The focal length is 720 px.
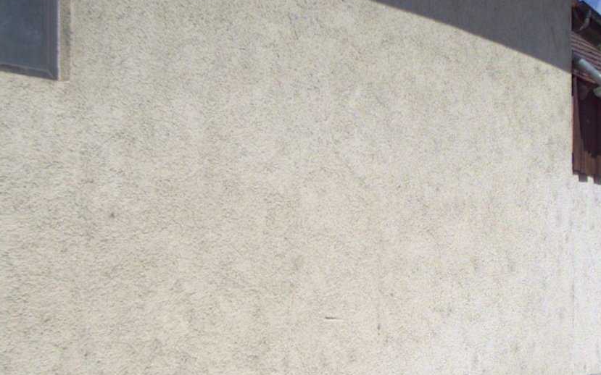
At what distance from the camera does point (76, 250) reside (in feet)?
11.3

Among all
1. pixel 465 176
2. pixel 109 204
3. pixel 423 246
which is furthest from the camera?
pixel 465 176

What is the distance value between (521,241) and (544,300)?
57 cm

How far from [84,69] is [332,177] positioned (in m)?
1.68

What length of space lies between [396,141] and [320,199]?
2.76ft

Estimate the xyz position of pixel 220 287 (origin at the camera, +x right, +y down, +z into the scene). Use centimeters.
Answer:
(-44, 54, 395)

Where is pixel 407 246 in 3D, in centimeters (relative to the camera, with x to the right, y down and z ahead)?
(74, 40, 495)

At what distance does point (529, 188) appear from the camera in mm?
5970

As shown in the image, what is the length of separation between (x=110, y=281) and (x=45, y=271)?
1.06ft

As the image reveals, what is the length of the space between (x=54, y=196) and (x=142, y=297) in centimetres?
65

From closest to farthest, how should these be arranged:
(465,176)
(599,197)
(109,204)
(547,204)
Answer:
(109,204) < (465,176) < (547,204) < (599,197)

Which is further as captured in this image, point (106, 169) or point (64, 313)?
point (106, 169)

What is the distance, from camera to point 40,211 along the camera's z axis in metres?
3.36

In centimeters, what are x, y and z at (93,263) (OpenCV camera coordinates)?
(-101, 36, 350)

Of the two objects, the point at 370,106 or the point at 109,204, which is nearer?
the point at 109,204

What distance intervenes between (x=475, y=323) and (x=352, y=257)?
1.37 metres

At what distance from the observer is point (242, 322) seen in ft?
13.2

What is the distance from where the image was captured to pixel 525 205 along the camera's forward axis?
5915mm

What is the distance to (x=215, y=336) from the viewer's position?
3874mm

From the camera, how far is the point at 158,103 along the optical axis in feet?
12.5

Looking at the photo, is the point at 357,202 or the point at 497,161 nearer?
the point at 357,202

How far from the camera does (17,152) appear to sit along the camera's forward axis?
10.9ft

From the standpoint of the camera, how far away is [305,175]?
174 inches
